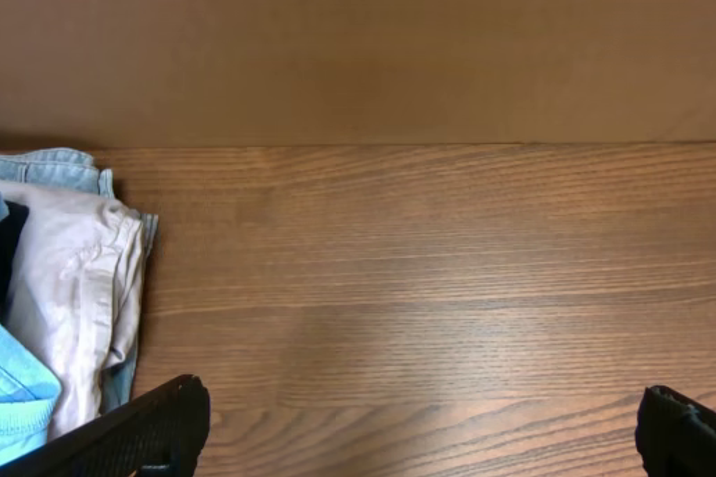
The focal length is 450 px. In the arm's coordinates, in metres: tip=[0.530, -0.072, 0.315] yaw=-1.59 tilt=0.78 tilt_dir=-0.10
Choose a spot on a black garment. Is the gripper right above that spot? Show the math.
Black garment: pixel (10, 235)
Where the gripper would land: (396, 392)
Offset right in the image: about -0.289 m
Offset up in the image: about 0.107 m
Image right, in the arm's axes = (cos(yaw), sin(yaw)) = (cos(-1.59), sin(-1.59)) = (-0.019, -1.000)
Image up, in the arm's axes = (-sin(yaw), cos(yaw)) = (1.000, -0.019)
Move = offset right * image right + offset up * image up = -0.289 * (-0.019, -1.000) + 0.107 * (1.000, -0.019) = (0.112, 0.287) m
Target = tip + move = (0.530, -0.072) + (0.112, 0.287) = (0.642, 0.215) m
Distance to move = sqrt(0.112^2 + 0.287^2) = 0.308 m
Lined up (within 0.02 m)? 0.308 >= 0.02, so no
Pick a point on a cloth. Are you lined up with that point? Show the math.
Cloth: pixel (71, 308)
Where the gripper would land: (396, 392)
Offset right in the image: about -0.233 m
Offset up in the image: about 0.055 m
Image right, in the arm's axes = (cos(yaw), sin(yaw)) = (cos(-1.59), sin(-1.59)) = (-0.019, -1.000)
Image up, in the arm's axes = (-sin(yaw), cos(yaw)) = (1.000, -0.019)
Move = offset right * image right + offset up * image up = -0.233 * (-0.019, -1.000) + 0.055 * (1.000, -0.019) = (0.059, 0.232) m
Target = tip + move = (0.530, -0.072) + (0.059, 0.232) = (0.589, 0.160) m
Distance to move = sqrt(0.059^2 + 0.232^2) = 0.239 m
Lined up (within 0.02 m)? 0.239 >= 0.02, so no
